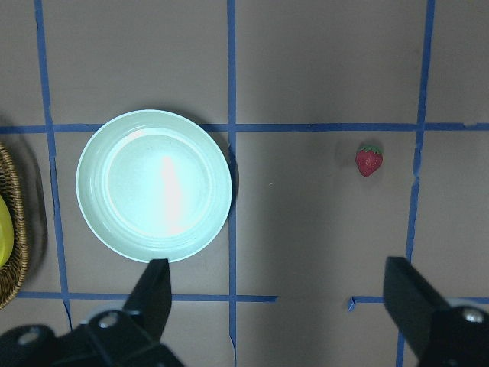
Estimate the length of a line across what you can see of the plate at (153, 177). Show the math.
Actual span ≈ 19.7 cm
Edge pixels: (76, 186), (231, 186)
Apparent span = 231 − 76 = 155 px
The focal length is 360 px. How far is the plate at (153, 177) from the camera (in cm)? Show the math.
Depth = focal length × actual span / apparent span = 360 × 19.7 / 155 = 45.8 cm
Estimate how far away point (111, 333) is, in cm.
9.5
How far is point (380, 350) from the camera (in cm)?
51.1
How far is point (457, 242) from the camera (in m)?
0.480
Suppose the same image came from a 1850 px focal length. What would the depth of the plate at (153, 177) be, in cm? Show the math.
Depth = focal length × actual span / apparent span = 1850 × 19.7 / 155 = 235.1 cm
